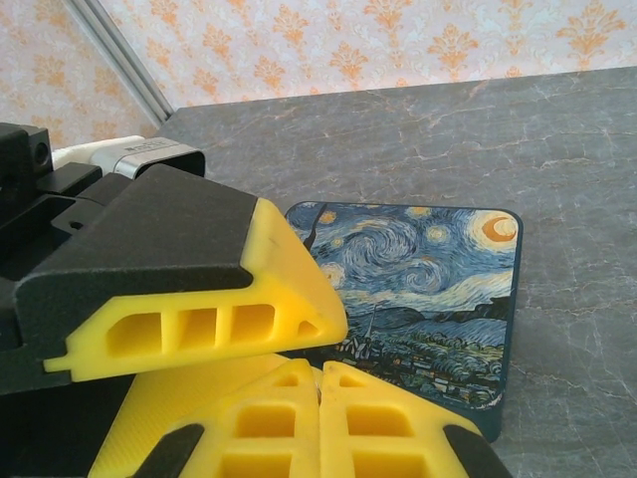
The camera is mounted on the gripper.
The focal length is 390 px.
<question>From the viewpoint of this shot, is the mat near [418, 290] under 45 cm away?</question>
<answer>Yes</answer>
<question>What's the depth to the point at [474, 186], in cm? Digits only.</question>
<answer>37.0</answer>
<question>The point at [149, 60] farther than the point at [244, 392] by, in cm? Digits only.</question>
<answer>62.8</answer>
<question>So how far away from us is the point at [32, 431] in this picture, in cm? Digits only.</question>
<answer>9.3</answer>
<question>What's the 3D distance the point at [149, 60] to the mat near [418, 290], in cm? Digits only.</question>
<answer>69.6</answer>
